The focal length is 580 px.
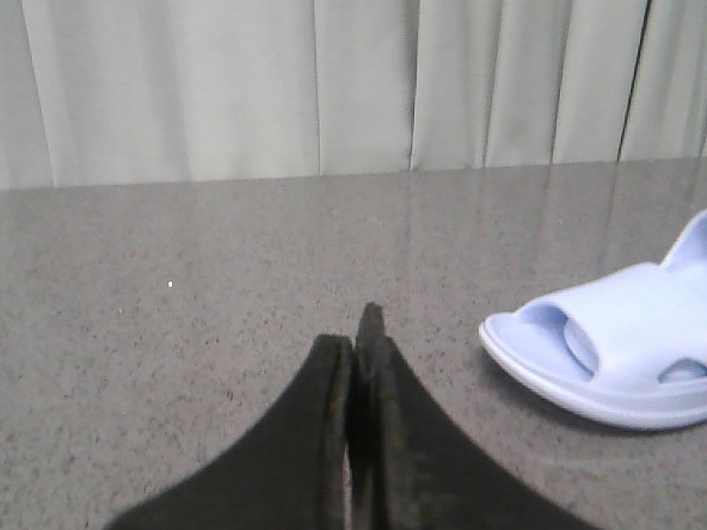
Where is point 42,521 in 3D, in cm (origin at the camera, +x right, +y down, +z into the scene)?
(-14.3, 11.7, 27.6)

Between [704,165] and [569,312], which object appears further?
[704,165]

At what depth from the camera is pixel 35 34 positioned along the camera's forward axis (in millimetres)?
629

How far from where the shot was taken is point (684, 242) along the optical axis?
1.266 ft

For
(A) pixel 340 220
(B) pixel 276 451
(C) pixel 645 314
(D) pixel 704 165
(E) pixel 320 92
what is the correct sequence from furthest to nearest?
(D) pixel 704 165
(E) pixel 320 92
(A) pixel 340 220
(C) pixel 645 314
(B) pixel 276 451

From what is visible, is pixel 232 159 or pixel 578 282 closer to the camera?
pixel 578 282

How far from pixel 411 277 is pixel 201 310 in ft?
0.56

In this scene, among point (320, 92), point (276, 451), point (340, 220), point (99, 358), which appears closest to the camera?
point (276, 451)

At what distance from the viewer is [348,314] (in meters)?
0.43

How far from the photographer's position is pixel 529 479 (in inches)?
11.52

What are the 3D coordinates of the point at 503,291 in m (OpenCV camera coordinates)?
(0.119, 0.021, 0.463)

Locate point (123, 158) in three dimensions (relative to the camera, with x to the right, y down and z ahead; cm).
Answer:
(-27.4, -12.8, 70.2)

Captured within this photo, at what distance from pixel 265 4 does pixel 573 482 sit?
0.56 m

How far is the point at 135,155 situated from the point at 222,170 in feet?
0.33

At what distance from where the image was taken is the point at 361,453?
9.7 cm

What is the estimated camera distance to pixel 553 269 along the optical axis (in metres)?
0.50

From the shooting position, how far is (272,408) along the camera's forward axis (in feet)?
0.28

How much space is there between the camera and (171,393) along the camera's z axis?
357 mm

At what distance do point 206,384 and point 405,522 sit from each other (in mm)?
322

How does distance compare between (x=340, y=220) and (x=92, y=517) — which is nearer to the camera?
(x=92, y=517)

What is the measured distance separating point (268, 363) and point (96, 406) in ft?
0.33

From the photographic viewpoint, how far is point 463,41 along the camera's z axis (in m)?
0.69

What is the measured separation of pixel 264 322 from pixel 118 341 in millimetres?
99
